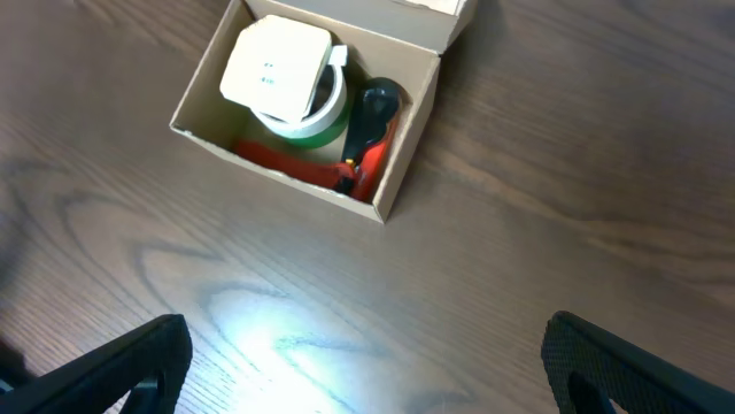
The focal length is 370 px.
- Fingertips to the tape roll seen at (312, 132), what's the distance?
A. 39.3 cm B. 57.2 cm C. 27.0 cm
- C.
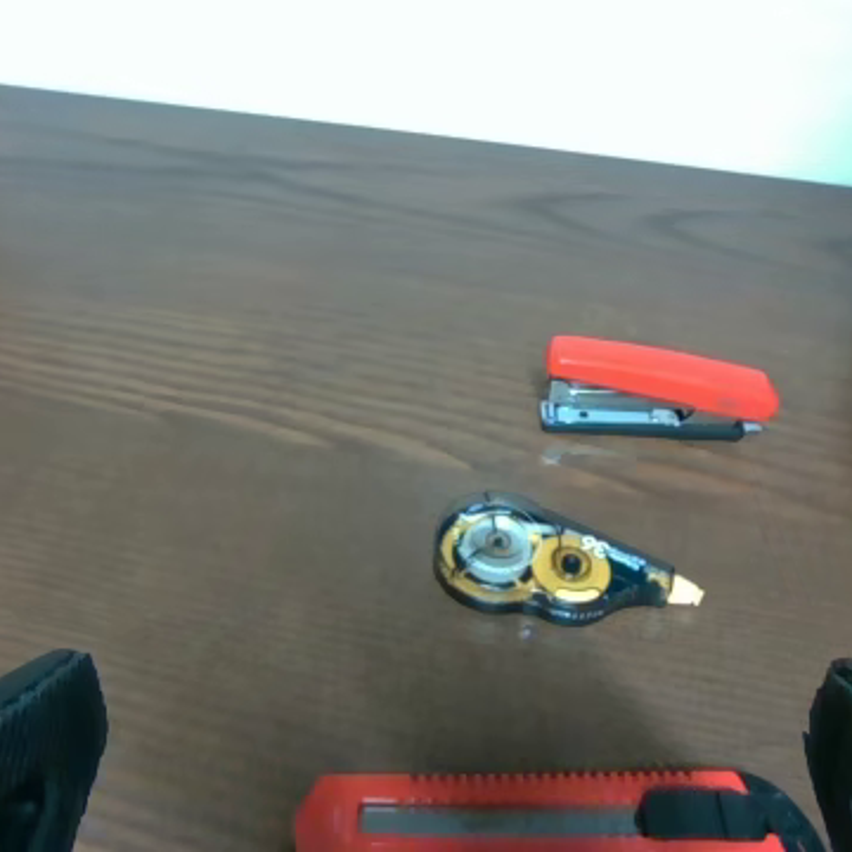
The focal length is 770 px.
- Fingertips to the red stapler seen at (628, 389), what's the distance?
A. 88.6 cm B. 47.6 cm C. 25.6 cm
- C.
